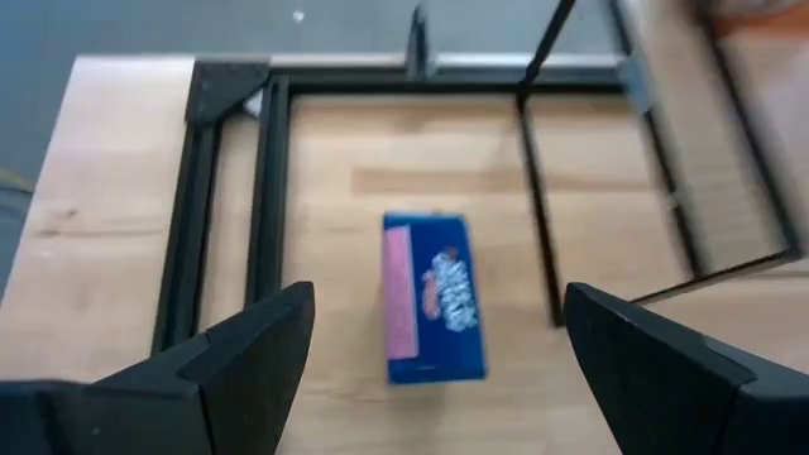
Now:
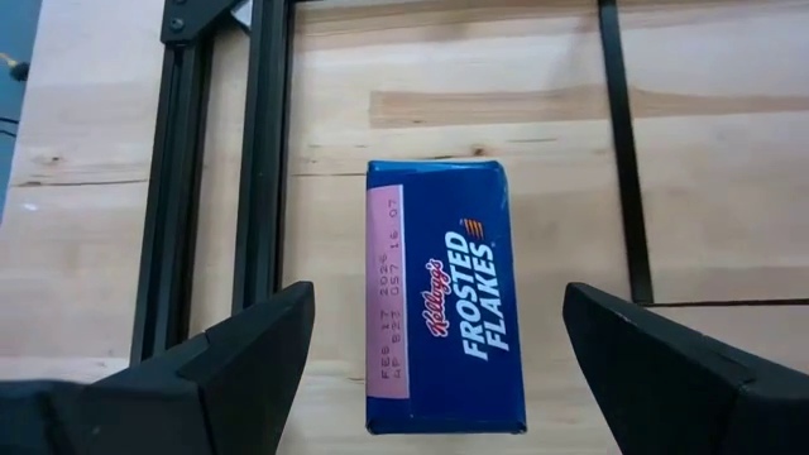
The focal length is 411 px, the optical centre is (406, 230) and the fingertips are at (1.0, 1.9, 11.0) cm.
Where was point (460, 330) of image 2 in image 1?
[444, 315]
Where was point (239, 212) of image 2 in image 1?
[249, 256]
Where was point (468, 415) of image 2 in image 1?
[453, 366]
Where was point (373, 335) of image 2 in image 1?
[390, 319]
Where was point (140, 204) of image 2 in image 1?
[155, 251]
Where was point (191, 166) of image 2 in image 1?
[203, 219]
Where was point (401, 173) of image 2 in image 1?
[405, 219]
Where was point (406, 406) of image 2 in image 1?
[414, 361]
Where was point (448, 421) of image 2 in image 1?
[441, 371]
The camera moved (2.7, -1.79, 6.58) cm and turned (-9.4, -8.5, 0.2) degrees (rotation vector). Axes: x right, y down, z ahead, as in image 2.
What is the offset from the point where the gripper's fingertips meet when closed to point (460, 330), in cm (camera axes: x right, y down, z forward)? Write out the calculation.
Match in image 1: (444, 315)
Lens distortion: small
With the camera's turn undone = (444, 315) rotated by (9.4, 8.5, -0.2) degrees = (506, 247)
Shift in y = 247 − 330 = -83 px
Pixels from centre = 247 − 230 = 17 px
Depth = (focal length × move down − pixels from centre × move ahead) ÷ shift = (411 × (-1.79) − 17 × 6.58) ÷ (-83) = (-735.69 − 111.86) ÷ (-83) = -847.55 ÷ (-83) = 10.2 cm
Right of the camera = (x − centre x) × depth ÷ focal length = (460 − 406) × 10.2 ÷ 411 = 1.3 cm
Down from the camera = (y − centre y) × depth ÷ focal length = (330 − 230) × 10.2 ÷ 411 = 2.5 cm
From the fingertips = (right, down, depth) − fingertips = (1.3, 2.5, 10.2) − (1.0, 1.9, 11.0) = (0.3, 0.6, -0.8) cm
If I closed now, would that point be between the fingertips? yes
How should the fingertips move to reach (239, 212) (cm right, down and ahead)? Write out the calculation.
Match in image 1: (249, 256)
Lens distortion: small
With the camera's turn undone = (249, 256) rotated by (9.4, 8.5, -0.2) degrees = (315, 189)
Shift in x = 315 − 239 = 76 px
Pixels from centre = 315 − 406 = -91 px
Depth = (focal length × move right − pixels from centre × move ahead) ÷ shift = (411 × 2.7 − (-91) × 6.58) ÷ 76 = (1109.7 − (-598.78)) ÷ 76 = 1708.48 ÷ 76 = 22.5 cm
Right of the camera = (x − centre x) × depth ÷ focal length = (239 − 406) × 22.5 ÷ 411 = -9.1 cm
Down from the camera = (y − centre y) × depth ÷ focal length = (212 − 230) × 22.5 ÷ 411 = -1.0 cm
From the fingertips = (right, down, depth) − fingertips = (-9.1, -1.0, 22.5) − (1.0, 1.9, 11.0) = (-10.1, -2.9, 11.5) cm
If I closed now, would that point be between the fingertips? no
